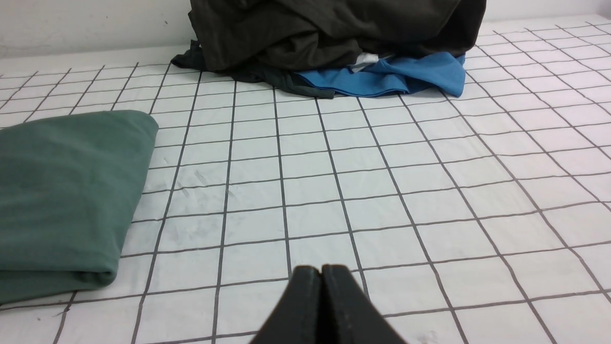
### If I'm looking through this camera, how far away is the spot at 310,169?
roughly 17.5 inches

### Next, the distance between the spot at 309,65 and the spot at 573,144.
roughly 12.1 inches

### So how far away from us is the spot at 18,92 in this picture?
roughly 24.4 inches

